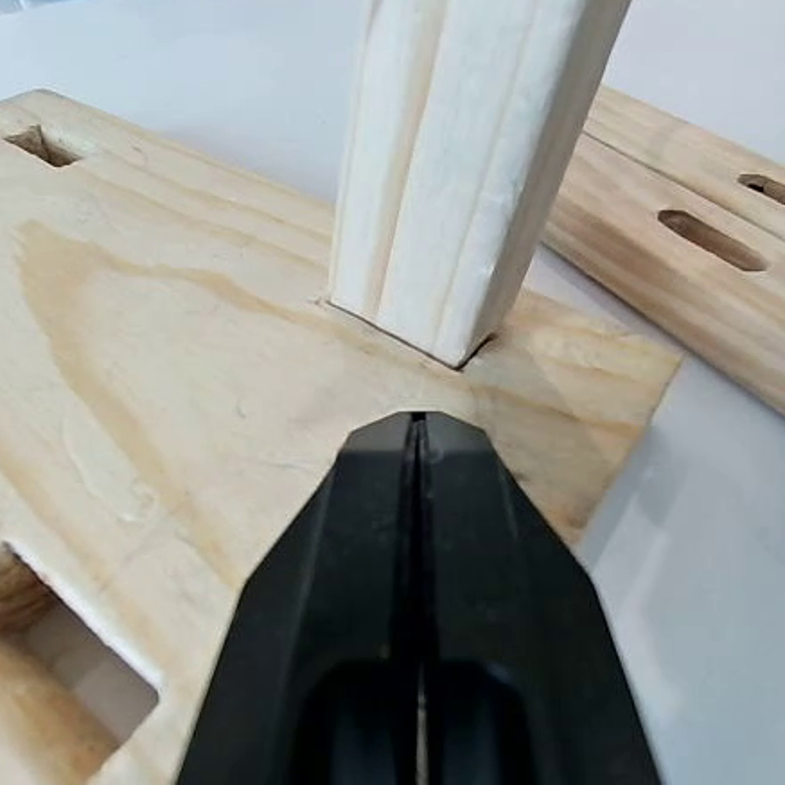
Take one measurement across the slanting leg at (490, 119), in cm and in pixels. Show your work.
Physical size: about 4.5 cm
Edge pixels: (361, 70), (571, 150)
Apparent size = sqrt((571 - 361)^2 + (150 - 70)^2) = 225 px
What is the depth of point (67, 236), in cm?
14.0
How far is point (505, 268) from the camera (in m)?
0.116
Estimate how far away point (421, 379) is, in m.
0.115
